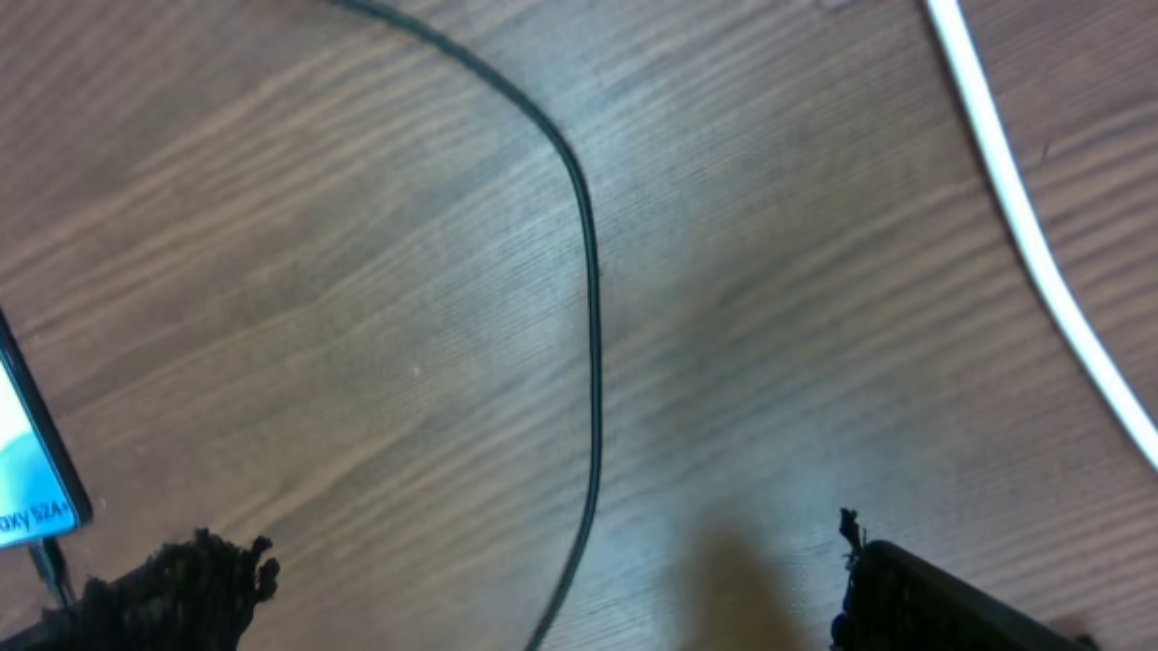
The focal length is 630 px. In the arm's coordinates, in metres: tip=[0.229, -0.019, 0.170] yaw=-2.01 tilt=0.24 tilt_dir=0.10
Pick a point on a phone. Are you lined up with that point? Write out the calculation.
Phone: pixel (18, 498)
Spot straight below the gripper: (608, 332)
Gap right in the picture ≈ -0.312 m
Gap up in the picture ≈ -0.099 m
Picture right, in the arm's axes = (cos(yaw), sin(yaw)) = (cos(-2.01), sin(-2.01)) = (-0.425, -0.905)
Picture up, in the arm's axes = (-sin(yaw), cos(yaw)) = (0.905, -0.425)
Move = gap right × picture right + gap up × picture up = -0.312 × (-0.425, -0.905) + (-0.099) × (0.905, -0.425) = (0.043, 0.324) m
Goal = tip + move = (0.229, -0.019) + (0.043, 0.324) = (0.272, 0.305) m
Distance to move = √(0.043² + 0.324²) = 0.327 m
Lined up (within 0.02 m)? 0.327 ≥ 0.02, so no
